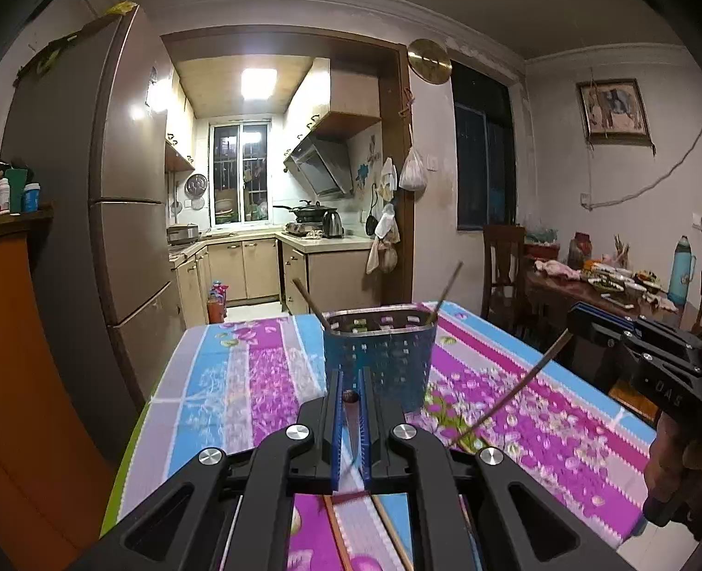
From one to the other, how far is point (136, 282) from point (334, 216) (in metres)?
1.628

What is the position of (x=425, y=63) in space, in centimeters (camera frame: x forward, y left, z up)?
(138.5, -48.1, 145.6)

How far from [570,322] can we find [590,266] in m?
1.808

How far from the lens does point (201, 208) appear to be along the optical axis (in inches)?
118.50

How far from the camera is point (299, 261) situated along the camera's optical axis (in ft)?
6.397

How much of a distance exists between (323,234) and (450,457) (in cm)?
218.1

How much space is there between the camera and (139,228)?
2.513 feet

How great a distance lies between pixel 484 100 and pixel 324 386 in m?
2.399

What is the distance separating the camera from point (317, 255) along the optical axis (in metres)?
1.761

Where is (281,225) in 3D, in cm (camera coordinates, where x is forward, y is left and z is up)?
(337.5, 85.0, 74.3)

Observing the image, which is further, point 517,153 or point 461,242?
point 517,153

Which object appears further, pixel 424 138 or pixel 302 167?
pixel 302 167

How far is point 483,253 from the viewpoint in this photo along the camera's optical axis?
1.931 m

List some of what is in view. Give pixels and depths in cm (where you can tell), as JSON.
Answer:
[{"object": "cluttered side table", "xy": [580, 286], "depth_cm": 98.4}, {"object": "wooden chopstick", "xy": [349, 397]}, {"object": "tall fridge", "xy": [127, 227], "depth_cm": 67.5}, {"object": "blue thermos", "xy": [680, 276]}, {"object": "wooden chair", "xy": [502, 263], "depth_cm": 193.2}, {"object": "blue perforated utensil holder", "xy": [379, 352], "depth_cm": 33.3}]

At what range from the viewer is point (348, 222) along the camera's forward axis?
2560mm

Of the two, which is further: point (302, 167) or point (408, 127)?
point (302, 167)

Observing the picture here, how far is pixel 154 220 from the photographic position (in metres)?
0.906

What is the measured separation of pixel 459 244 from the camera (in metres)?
1.812
